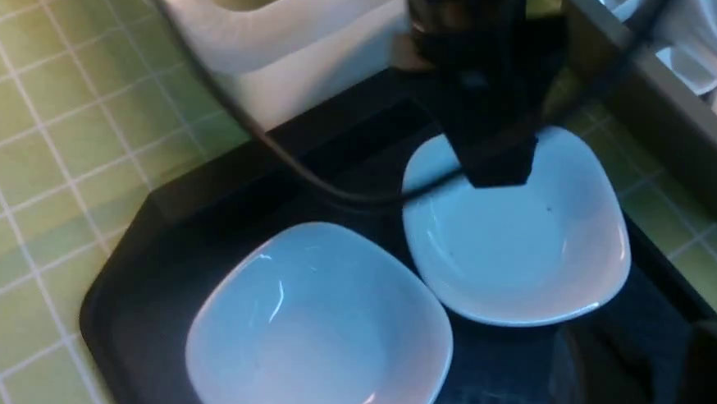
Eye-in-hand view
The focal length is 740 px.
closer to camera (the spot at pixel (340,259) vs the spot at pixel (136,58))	the spot at pixel (340,259)
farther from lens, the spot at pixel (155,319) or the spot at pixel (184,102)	the spot at pixel (184,102)
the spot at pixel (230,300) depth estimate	41.3 cm
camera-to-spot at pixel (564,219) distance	45.4 cm
